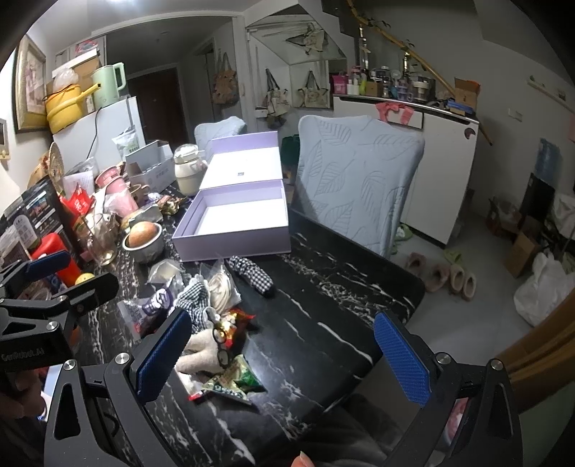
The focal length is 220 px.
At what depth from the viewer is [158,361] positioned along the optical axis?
7.1cm

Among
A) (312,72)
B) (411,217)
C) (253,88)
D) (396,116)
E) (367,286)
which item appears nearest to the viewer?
(367,286)

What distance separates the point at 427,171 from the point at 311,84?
1.737m

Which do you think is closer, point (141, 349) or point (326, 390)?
point (141, 349)

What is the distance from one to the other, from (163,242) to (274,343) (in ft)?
1.077

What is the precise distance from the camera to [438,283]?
1.142 metres

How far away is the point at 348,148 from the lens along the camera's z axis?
2.084 feet

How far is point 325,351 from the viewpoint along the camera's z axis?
25.4 cm

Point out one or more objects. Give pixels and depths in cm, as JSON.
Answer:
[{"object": "scrunchie", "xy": [253, 275], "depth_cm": 33.8}, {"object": "covered chair", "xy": [359, 179], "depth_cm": 62.1}, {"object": "plush", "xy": [201, 345], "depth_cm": 20.7}]

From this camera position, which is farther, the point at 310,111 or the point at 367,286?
the point at 310,111

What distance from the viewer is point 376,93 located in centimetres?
125.5

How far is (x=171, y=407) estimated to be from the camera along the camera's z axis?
0.192 m

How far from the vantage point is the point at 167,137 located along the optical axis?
10.340 feet

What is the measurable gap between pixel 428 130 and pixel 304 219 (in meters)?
1.280

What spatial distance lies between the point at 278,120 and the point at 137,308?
2.303 m

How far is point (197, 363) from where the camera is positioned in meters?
0.191

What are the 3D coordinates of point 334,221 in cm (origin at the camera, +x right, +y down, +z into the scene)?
(16.3, -7.8, 69.6)

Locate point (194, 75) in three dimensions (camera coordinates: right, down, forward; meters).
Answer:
(-1.383, -2.664, 2.503)
